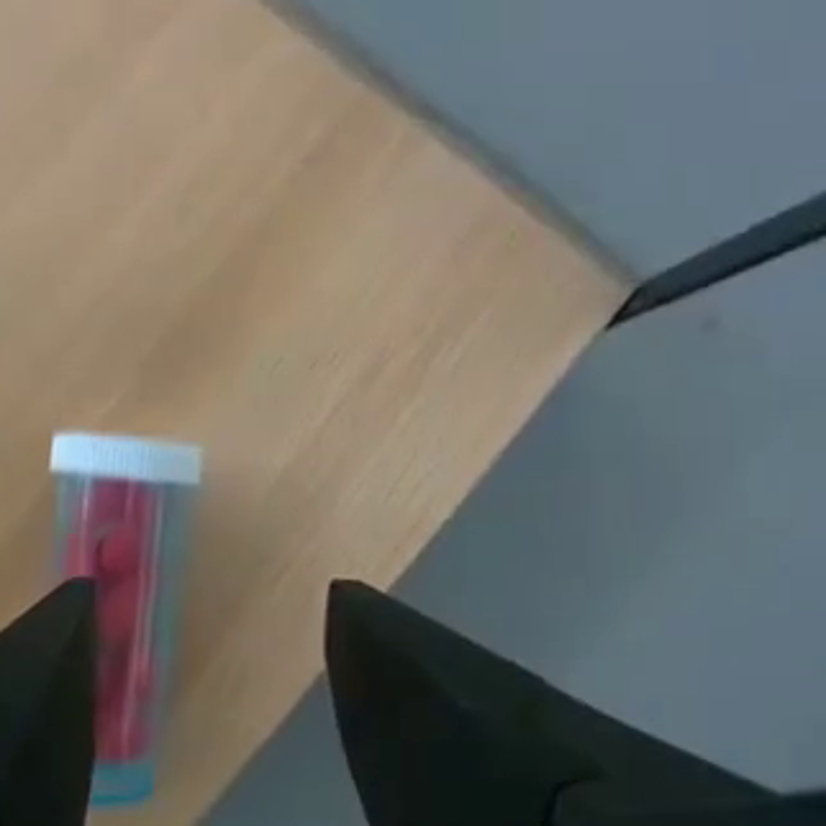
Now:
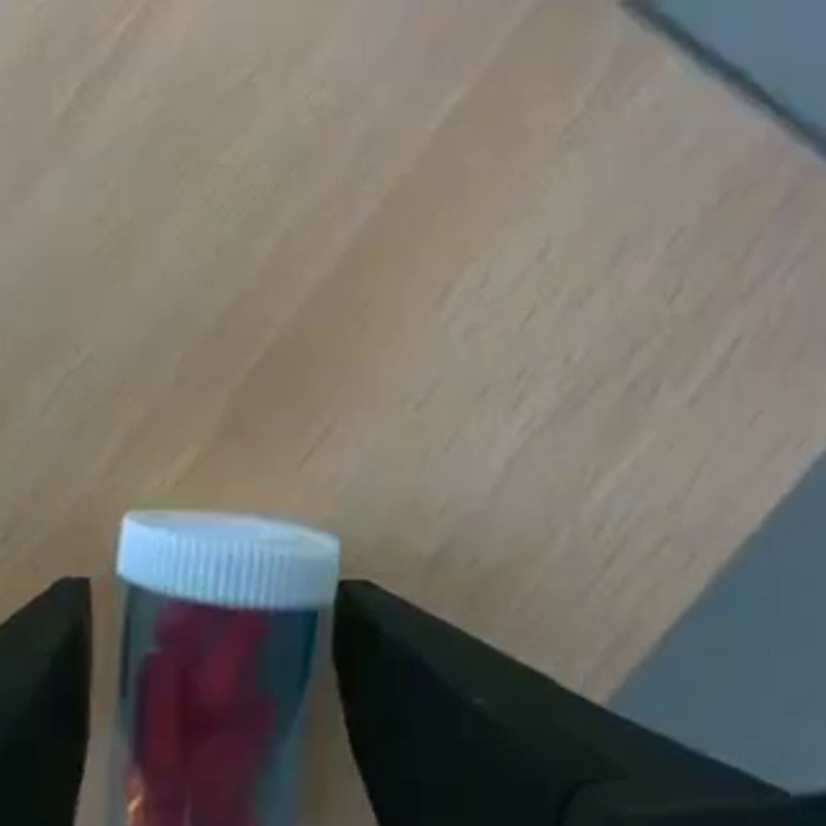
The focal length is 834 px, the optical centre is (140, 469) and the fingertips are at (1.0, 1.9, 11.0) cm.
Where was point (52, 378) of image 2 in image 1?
[16, 344]
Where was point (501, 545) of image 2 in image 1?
[327, 468]
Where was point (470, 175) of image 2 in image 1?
[309, 211]
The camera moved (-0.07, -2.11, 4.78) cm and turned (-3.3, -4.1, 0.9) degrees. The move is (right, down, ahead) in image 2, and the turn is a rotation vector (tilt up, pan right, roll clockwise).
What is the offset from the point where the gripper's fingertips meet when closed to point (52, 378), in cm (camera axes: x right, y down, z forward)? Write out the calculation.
In image 1: (16, 344)
Lens distortion: small
With the camera's turn undone = (16, 344) rotated by (3.3, 4.1, -0.9) degrees = (73, 297)
Shift in y = 297 − 378 = -81 px
Pixels from centre = 297 − 469 = -172 px
Depth = (focal length × move down − pixels from centre × move ahead) ÷ shift = (834 × (-2.11) − (-172) × 4.78) ÷ (-81) = (-1759.74 − (-822.16)) ÷ (-81) = -937.58 ÷ (-81) = 11.6 cm
Right of the camera = (x − centre x) × depth ÷ focal length = (52 − 140) × 11.6 ÷ 834 = -1.2 cm
Down from the camera = (y − centre y) × depth ÷ focal length = (378 − 469) × 11.6 ÷ 834 = -1.3 cm
Offset = (right, down, depth) − fingertips = (-1.2, -1.3, 11.6) − (1.0, 1.9, 11.0) = (-2.2, -3.2, 0.6) cm
Between the fingers? no
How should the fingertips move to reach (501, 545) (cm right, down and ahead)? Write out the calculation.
In image 1: (327, 468)
Lens distortion: small
With the camera's turn undone = (327, 468) rotated by (3.3, 4.1, -0.9) degrees = (391, 416)
Shift in y = 416 − 545 = -129 px
Pixels from centre = 416 − 469 = -53 px
Depth = (focal length × move down − pixels from centre × move ahead) ÷ shift = (834 × (-2.11) − (-53) × 4.78) ÷ (-129) = (-1759.74 − (-253.34)) ÷ (-129) = -1506.4 ÷ (-129) = 11.7 cm
Right of the camera = (x − centre x) × depth ÷ focal length = (501 − 140) × 11.7 ÷ 834 = 5.1 cm
Down from the camera = (y − centre y) × depth ÷ focal length = (545 − 469) × 11.7 ÷ 834 = 1.1 cm
Offset = (right, down, depth) − fingertips = (5.1, 1.1, 11.7) − (1.0, 1.9, 11.0) = (4.1, -0.8, 0.7) cm
Between the fingers? maybe
